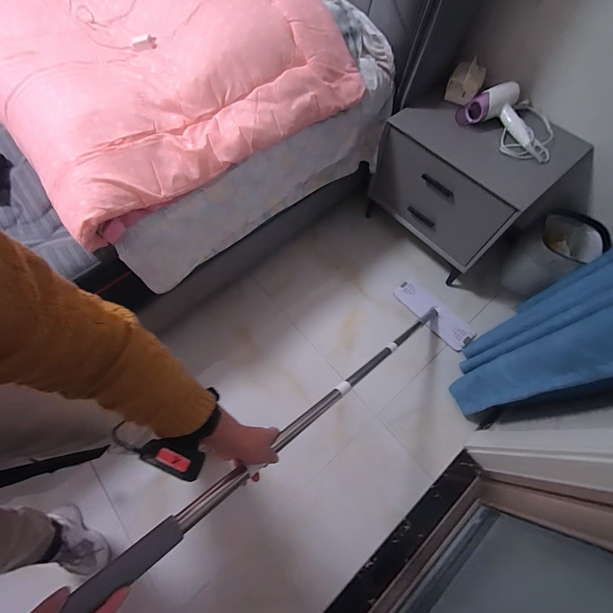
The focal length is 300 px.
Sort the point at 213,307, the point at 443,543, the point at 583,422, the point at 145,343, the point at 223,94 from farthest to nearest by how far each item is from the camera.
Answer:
the point at 213,307 > the point at 443,543 > the point at 223,94 > the point at 583,422 > the point at 145,343

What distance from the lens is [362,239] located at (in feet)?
3.96

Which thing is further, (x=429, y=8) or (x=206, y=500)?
(x=429, y=8)

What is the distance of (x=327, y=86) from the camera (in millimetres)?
802

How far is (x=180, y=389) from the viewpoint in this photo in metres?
0.33

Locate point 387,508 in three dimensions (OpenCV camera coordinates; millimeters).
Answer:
(243, 602, 893)

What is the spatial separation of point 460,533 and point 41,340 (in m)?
1.08

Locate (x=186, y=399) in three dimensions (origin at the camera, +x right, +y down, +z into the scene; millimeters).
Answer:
(-137, 106, 340)

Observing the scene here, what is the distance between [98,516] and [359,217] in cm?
128.0

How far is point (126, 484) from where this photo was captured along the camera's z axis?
36.28 inches

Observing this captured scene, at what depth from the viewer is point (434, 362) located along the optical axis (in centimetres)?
106.5

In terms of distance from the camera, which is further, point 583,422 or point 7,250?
point 583,422

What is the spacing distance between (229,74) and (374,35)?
431mm

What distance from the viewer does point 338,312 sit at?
50.10 inches

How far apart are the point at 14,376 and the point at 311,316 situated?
3.516 feet

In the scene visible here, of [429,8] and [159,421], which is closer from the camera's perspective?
[159,421]

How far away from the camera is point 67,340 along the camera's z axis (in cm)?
22.5

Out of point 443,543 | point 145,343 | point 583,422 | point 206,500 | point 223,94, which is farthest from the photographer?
point 443,543

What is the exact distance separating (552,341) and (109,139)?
3.430 feet

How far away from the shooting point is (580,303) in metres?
0.61

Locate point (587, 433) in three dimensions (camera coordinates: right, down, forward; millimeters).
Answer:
(556, 251, 592)

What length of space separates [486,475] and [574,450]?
0.39m

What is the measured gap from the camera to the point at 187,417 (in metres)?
0.35
